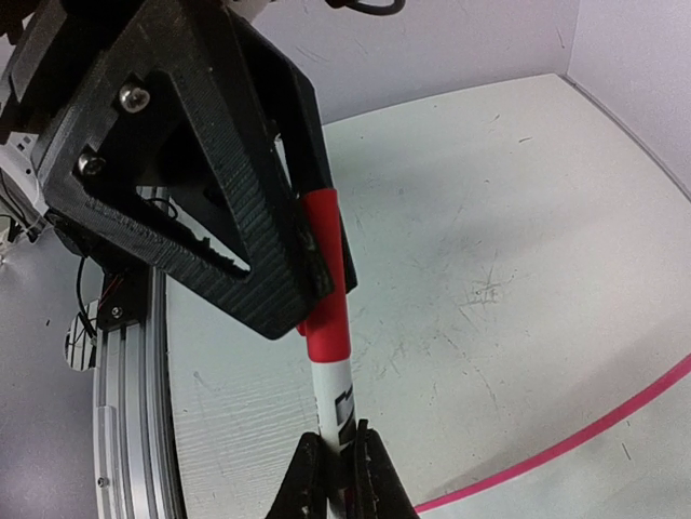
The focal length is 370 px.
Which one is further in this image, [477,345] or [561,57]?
[561,57]

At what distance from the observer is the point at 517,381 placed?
11.57 inches

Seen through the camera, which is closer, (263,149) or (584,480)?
(263,149)

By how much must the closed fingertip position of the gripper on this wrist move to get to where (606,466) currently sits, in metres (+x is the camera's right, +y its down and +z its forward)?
(0.116, 0.040, 0.023)

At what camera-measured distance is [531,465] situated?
15.0cm

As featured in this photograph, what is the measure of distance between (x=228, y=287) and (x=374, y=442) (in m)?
0.050

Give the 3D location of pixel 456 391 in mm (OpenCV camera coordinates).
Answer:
(104, 115, 302)

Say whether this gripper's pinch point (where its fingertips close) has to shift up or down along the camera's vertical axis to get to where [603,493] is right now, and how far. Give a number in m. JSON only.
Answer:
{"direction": "down", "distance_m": 0.053}

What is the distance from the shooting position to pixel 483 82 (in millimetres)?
565

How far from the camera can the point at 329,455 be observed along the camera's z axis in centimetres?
8.7

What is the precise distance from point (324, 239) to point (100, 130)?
0.198 feet

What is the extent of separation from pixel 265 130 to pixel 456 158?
436 mm

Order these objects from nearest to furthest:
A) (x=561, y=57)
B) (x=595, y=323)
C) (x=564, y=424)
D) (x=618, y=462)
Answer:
(x=618, y=462) → (x=564, y=424) → (x=595, y=323) → (x=561, y=57)

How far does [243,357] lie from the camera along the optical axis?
35.6 centimetres

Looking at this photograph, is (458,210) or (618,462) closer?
(618,462)

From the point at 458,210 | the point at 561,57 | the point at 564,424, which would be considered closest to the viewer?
the point at 564,424

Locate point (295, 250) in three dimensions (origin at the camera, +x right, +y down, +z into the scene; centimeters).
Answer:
(-0.9, -0.2, 7.6)

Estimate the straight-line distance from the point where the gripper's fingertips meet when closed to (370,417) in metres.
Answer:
0.227

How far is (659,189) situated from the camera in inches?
14.75

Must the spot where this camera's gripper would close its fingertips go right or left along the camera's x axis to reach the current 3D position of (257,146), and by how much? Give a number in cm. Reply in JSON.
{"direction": "left", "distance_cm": 1.8}

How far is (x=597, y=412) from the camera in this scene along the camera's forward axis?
0.847 ft

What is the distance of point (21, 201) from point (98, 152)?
0.660 metres

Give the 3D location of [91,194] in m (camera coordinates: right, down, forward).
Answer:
(-0.060, -0.016, 0.076)

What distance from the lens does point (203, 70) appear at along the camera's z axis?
0.205ft

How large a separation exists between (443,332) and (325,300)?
275 mm

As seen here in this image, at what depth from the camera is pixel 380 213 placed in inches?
16.91

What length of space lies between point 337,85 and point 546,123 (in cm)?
32.5
